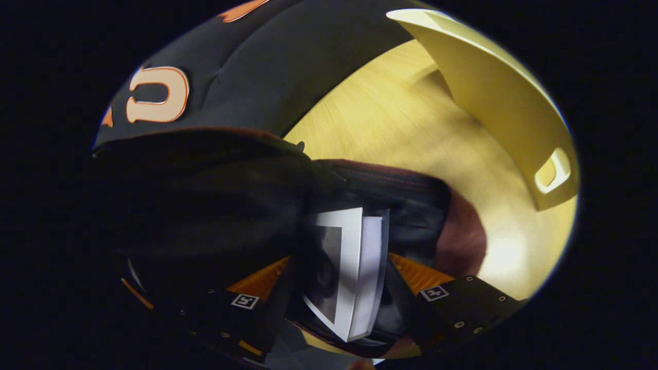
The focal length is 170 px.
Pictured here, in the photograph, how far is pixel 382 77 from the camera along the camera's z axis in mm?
276

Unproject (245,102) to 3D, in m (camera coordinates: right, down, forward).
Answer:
(-0.224, -0.262, 0.337)

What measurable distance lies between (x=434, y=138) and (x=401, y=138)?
5.4 centimetres

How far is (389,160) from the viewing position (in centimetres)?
23.3

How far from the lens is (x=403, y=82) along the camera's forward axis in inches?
9.27

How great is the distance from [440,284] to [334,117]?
1.278ft

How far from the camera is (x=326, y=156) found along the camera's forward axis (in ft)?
1.113

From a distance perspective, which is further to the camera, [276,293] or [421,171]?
[421,171]

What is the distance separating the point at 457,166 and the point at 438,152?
35 millimetres

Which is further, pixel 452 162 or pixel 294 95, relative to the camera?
pixel 294 95

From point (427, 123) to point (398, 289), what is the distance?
9.45 inches

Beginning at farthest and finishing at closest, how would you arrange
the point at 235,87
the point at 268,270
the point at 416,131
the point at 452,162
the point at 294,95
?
1. the point at 294,95
2. the point at 235,87
3. the point at 416,131
4. the point at 452,162
5. the point at 268,270

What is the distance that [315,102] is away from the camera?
1.390 ft

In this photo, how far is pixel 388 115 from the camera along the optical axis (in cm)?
24.9

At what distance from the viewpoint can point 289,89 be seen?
1.132 feet

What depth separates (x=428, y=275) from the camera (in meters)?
0.085

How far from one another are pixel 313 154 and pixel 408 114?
23.3cm

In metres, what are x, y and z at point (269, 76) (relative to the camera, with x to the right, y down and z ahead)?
(-0.144, -0.304, 0.286)

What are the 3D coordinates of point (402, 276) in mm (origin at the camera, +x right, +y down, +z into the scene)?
(51, 69, 91)

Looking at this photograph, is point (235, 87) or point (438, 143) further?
point (235, 87)

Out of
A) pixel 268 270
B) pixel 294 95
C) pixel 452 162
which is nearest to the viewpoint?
pixel 268 270

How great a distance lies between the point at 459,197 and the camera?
5.86 inches

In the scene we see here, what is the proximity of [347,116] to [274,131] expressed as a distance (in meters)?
0.279
